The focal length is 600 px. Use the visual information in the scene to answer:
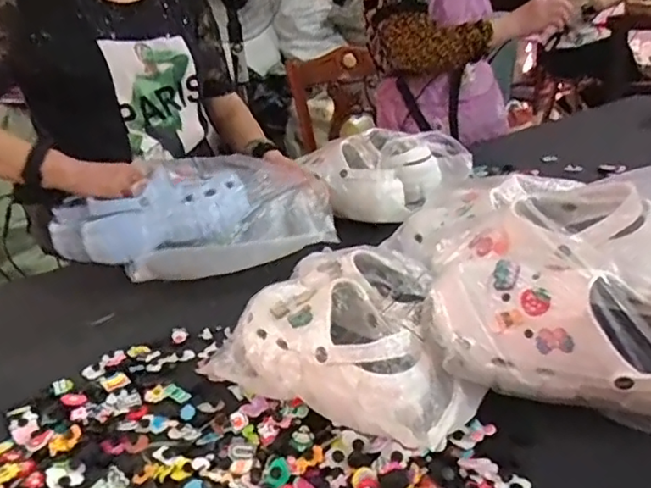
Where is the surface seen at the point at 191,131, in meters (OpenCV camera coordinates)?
(-0.243, -0.203, 1.088)

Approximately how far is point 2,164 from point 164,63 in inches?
12.31

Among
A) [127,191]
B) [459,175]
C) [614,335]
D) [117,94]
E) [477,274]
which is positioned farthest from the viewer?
[459,175]

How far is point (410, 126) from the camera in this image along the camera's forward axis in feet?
4.519

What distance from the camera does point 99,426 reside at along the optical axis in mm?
643

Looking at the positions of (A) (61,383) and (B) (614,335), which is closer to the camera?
(B) (614,335)

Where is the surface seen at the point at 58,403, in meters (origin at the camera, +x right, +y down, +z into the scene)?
(-0.311, 0.186, 0.699)

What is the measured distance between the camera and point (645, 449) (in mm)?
574

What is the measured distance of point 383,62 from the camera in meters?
1.349

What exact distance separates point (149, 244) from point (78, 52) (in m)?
0.345

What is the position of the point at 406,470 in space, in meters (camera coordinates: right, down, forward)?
(0.073, 0.206, 0.545)

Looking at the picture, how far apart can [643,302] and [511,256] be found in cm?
12.9

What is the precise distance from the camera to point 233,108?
3.881ft

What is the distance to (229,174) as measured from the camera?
0.926 metres

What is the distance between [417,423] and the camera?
514mm

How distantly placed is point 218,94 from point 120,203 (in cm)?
41.3

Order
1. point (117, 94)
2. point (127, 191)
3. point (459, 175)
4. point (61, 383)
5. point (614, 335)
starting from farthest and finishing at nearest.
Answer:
point (459, 175) → point (117, 94) → point (127, 191) → point (61, 383) → point (614, 335)

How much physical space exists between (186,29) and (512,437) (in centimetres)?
87.6

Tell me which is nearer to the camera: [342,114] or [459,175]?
[459,175]

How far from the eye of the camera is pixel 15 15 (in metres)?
0.922

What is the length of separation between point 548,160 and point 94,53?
0.929 meters

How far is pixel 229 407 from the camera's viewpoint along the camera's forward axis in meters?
0.662
